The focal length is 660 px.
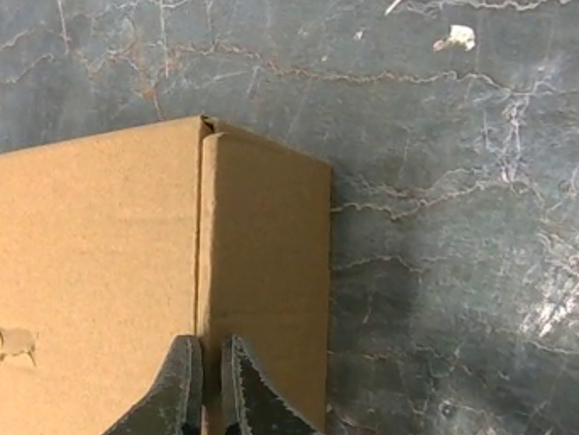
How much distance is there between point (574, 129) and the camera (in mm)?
145

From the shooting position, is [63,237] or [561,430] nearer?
[561,430]

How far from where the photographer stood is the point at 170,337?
152 millimetres

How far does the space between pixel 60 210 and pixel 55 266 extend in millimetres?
16

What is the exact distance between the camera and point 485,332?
15.4 centimetres

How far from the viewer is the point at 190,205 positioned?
150 millimetres

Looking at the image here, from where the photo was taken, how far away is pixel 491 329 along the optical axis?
15.3cm

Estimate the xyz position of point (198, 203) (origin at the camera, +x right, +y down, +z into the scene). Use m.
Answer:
(-0.020, -0.003, 0.148)

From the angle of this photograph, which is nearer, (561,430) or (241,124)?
(561,430)

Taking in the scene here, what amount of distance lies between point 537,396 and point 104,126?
0.208 metres

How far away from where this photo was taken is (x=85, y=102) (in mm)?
296

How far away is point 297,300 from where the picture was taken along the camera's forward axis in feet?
0.558

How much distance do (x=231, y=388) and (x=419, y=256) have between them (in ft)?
0.241

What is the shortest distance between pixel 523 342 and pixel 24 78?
0.294 m

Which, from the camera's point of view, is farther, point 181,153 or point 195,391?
point 181,153

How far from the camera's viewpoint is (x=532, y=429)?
14.4cm

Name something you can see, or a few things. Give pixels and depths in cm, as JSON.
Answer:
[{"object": "box", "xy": [56, 303], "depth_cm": 18.0}]

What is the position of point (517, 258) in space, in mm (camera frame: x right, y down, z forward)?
(50, 9, 151)
